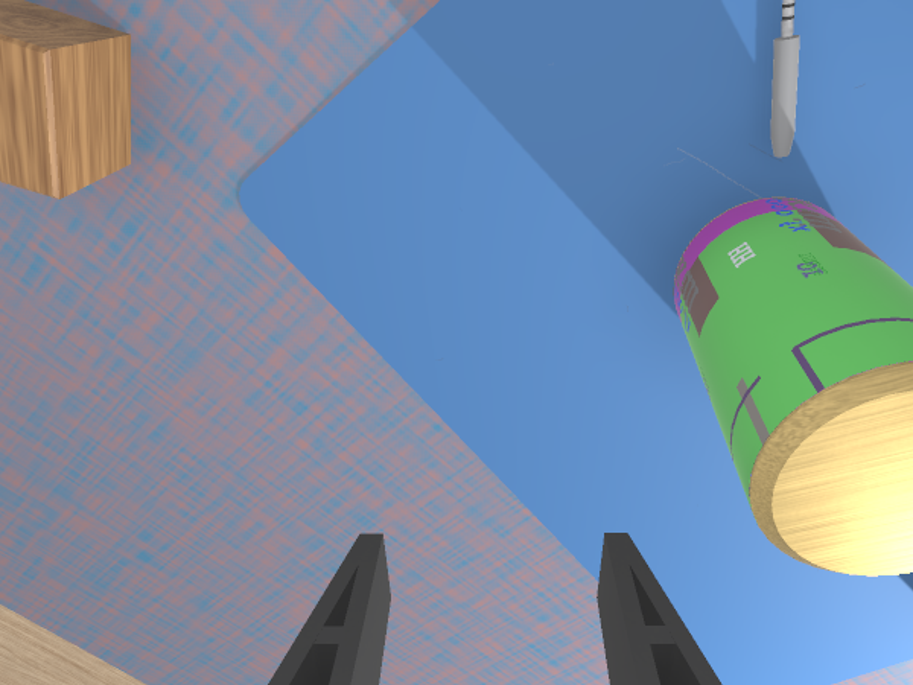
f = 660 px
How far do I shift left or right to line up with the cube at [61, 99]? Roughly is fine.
13 cm to the left.
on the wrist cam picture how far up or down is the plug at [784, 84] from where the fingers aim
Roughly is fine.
6 cm up.
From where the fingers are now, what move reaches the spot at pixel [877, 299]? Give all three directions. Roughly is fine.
10 cm to the right, 2 cm up and 7 cm forward.
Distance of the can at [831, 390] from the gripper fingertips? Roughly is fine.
9 cm.
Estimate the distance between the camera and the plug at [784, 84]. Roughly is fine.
21 cm.
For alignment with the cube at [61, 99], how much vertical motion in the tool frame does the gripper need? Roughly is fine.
6 cm up.
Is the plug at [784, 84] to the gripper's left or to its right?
Right.
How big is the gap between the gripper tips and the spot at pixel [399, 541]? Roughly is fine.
24 cm.
